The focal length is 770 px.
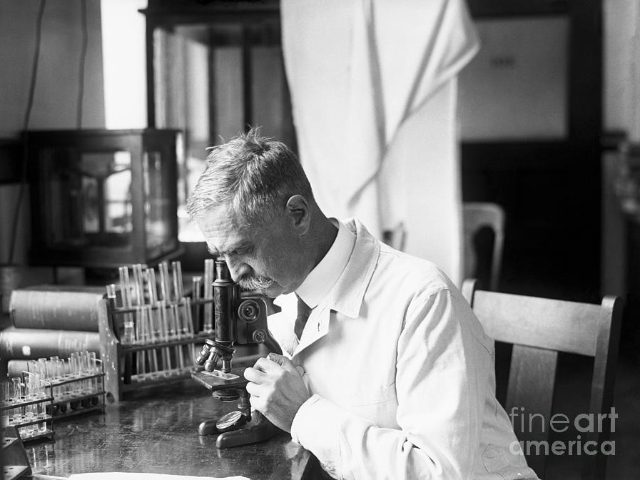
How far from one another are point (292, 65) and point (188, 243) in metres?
1.82

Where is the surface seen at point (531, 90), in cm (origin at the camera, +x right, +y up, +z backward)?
(166, 118, -603)

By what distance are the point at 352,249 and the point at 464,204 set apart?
387 cm

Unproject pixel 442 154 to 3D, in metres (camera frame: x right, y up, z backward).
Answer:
(0.43, 0.30, -2.67)

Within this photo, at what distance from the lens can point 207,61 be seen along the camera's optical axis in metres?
4.65

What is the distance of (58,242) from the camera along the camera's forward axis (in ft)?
9.56

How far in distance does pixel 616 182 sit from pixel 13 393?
513cm

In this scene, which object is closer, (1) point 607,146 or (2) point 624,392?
(2) point 624,392

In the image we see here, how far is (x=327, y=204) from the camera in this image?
8.77 feet

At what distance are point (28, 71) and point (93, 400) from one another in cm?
150

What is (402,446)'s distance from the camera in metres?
1.46

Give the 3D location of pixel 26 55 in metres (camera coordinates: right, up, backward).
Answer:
(-1.09, 0.69, -2.87)

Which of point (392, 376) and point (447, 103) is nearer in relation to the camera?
point (392, 376)

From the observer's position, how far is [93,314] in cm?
209

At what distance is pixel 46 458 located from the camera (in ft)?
5.37

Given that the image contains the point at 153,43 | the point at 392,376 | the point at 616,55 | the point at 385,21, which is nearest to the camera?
the point at 392,376

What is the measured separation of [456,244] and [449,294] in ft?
3.88

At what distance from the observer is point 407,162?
270 cm

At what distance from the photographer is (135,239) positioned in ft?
9.32

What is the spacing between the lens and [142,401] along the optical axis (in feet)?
6.68

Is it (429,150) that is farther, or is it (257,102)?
(257,102)

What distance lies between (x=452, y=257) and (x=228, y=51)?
2509mm

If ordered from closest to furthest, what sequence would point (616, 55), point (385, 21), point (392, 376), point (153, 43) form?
point (392, 376)
point (385, 21)
point (153, 43)
point (616, 55)
